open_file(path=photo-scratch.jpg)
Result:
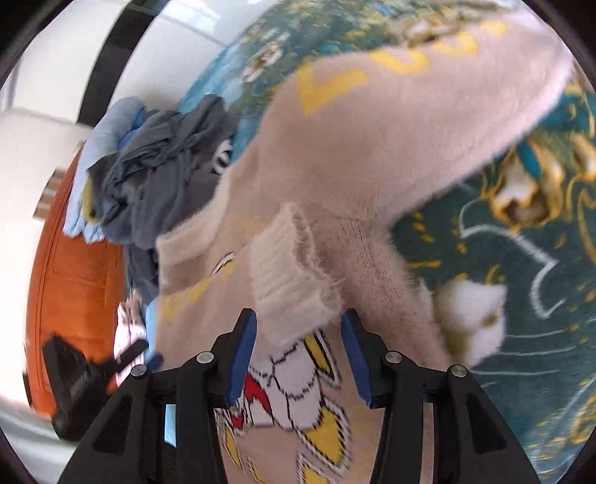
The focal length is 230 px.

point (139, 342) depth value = 20.6 cm
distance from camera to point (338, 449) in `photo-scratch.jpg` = 10.8 cm
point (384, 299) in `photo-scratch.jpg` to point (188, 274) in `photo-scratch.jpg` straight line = 24.4 cm
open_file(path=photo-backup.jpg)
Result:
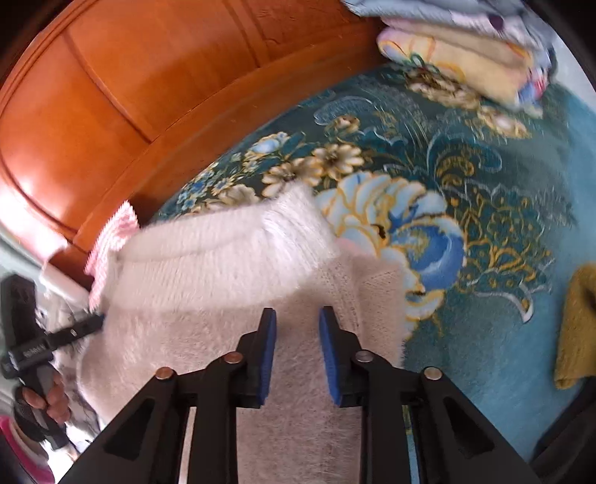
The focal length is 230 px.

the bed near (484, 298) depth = 15.2 cm
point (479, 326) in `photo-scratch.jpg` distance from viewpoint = 8.7 cm
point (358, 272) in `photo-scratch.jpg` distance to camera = 13.7 cm
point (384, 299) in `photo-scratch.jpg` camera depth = 12.4 cm
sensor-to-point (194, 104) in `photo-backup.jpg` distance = 32.4 cm
